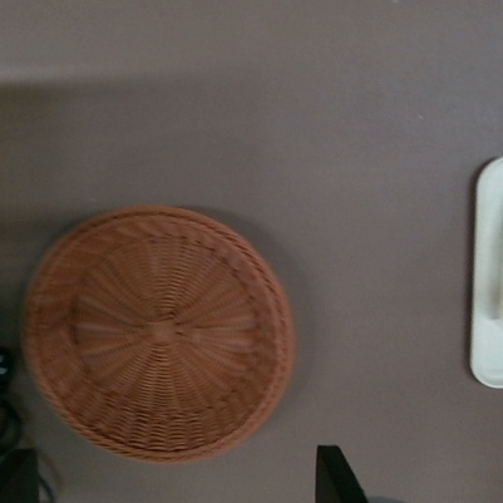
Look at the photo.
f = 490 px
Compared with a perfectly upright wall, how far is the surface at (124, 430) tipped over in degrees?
39

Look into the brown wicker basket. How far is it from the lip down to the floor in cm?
4.2

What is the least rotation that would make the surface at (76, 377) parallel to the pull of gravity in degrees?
41

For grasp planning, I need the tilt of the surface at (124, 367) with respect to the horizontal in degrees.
2

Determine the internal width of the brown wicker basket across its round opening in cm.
27.5

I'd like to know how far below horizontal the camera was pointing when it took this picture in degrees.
80

